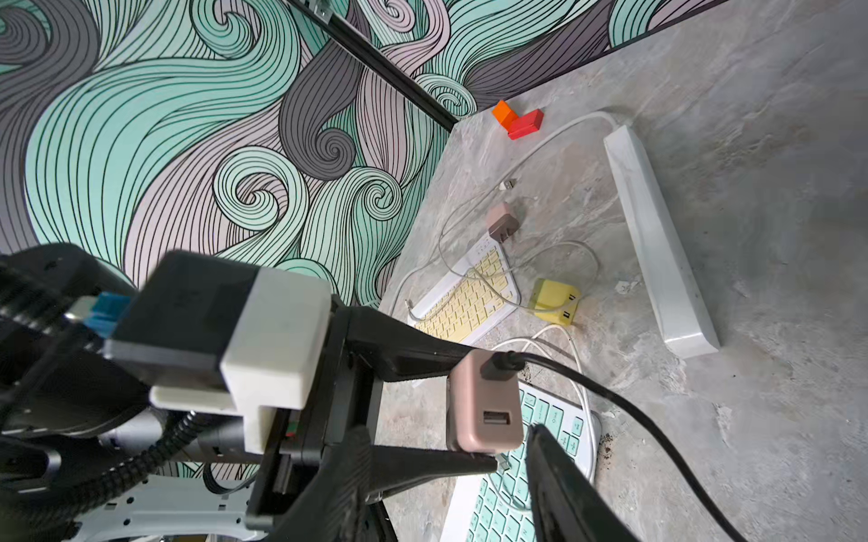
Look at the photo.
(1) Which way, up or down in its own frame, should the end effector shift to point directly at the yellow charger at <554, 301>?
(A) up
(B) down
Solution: B
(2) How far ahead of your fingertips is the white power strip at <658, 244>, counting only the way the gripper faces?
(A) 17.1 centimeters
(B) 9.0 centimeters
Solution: A
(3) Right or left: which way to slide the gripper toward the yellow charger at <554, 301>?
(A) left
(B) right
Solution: B
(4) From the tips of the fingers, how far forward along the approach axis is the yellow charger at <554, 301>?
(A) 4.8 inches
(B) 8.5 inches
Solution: B
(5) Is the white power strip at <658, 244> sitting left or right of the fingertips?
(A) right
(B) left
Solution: A
